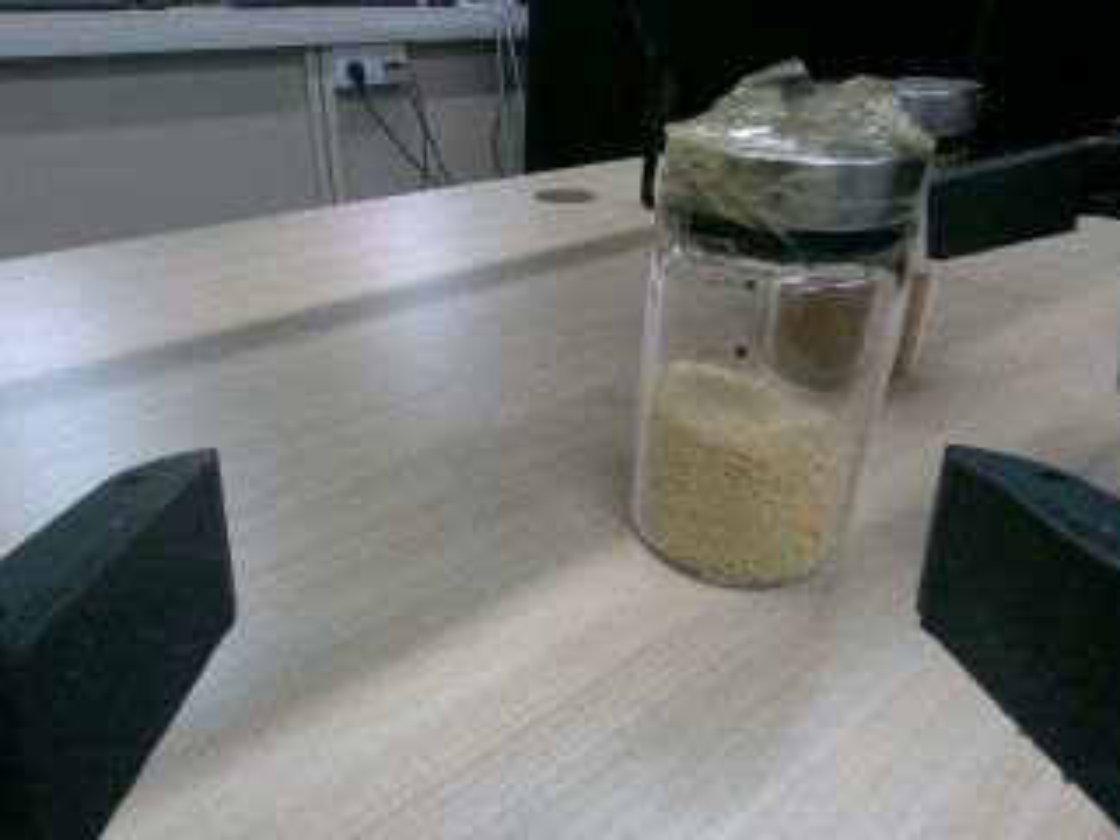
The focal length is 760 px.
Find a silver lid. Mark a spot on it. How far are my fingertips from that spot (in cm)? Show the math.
Where the fingertips would meet: pixel (583, 464), depth ≈ 11.2 cm
Silver lid: pixel (939, 99), depth ≈ 24.1 cm
Ahead = object depth − fingertip depth = 24.1 − 11.2 = 12.9 cm
Right of the fingertips ≈ 12.7 cm
Down from the fingertips ≈ -10.9 cm
Total distance = √(ahead² + right² + down²) = √(12.9² + 12.7² + (-10.9)²) = 21.1 cm
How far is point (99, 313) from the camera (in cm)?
36.7
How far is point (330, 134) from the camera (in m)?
1.645
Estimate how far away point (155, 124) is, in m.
1.462
